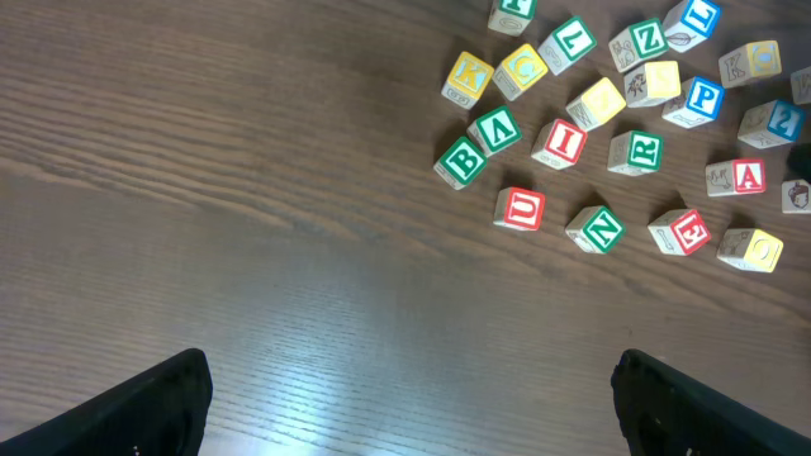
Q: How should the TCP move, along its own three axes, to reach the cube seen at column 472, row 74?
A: 5.1 cm to the right, 3.8 cm up and 28.3 cm forward.
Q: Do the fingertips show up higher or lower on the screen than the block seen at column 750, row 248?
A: Lower.
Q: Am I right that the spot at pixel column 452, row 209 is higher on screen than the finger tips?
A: Yes.
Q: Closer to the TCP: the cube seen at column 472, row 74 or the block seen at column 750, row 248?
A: The cube.
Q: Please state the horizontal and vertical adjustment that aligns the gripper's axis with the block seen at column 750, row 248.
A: 29.5 cm to the right and 9.8 cm down.
